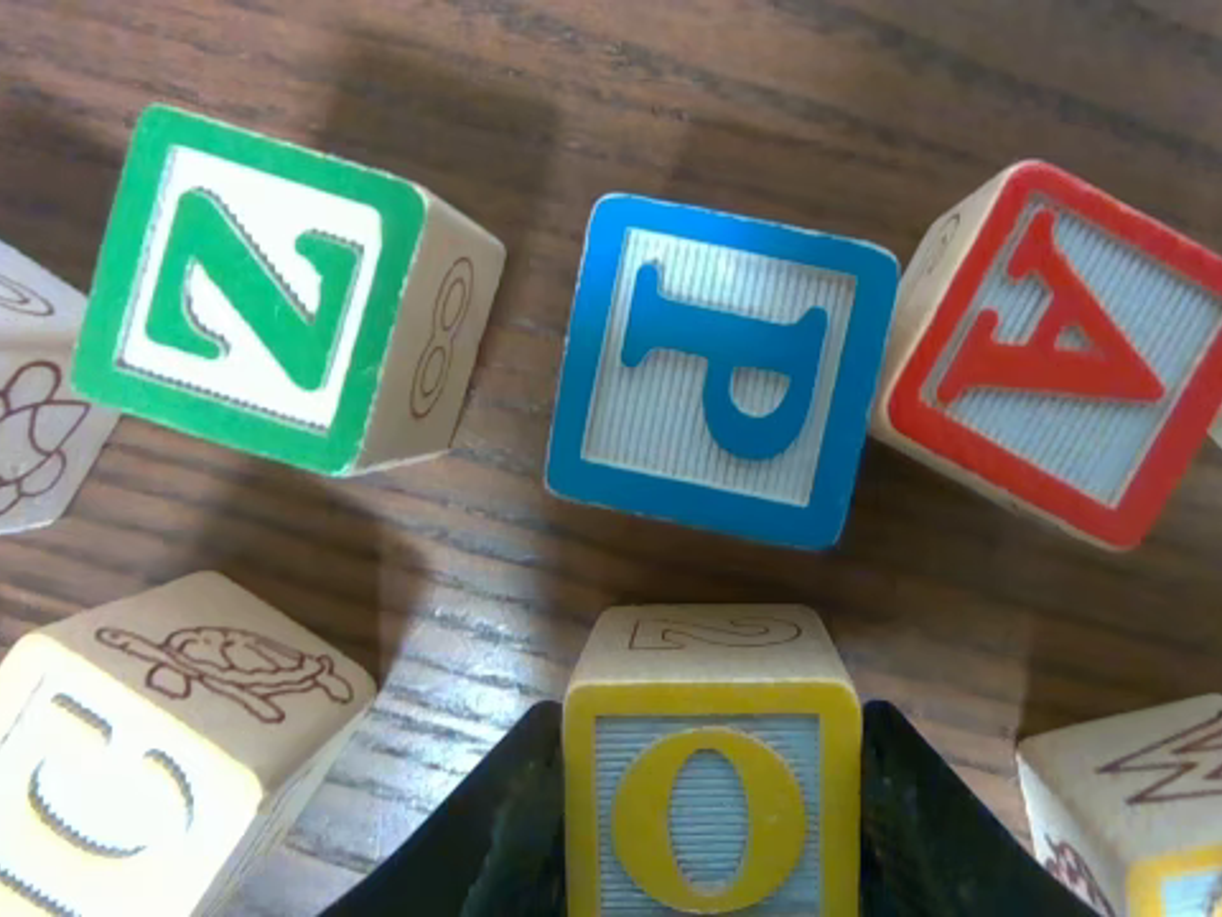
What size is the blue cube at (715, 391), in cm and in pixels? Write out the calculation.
Physical size ~ 3.0 cm
Opposite edges: (688, 523), (751, 219)
Size in pixels = sqrt((751 - 688)**2 + (523 - 219)**2) = 310 px
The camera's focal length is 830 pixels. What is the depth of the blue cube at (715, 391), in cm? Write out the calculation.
Distance from the camera = focal length * physical size / size in pixels = 830 * 3.0 / 310 = 8.0 cm
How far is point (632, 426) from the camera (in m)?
0.080
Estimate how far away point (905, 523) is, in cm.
11.1
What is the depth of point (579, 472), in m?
0.081
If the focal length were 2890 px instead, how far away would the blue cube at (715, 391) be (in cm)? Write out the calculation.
Distance from the camera = focal length * physical size / size in pixels = 2890 * 3.0 / 310 = 28.0 cm
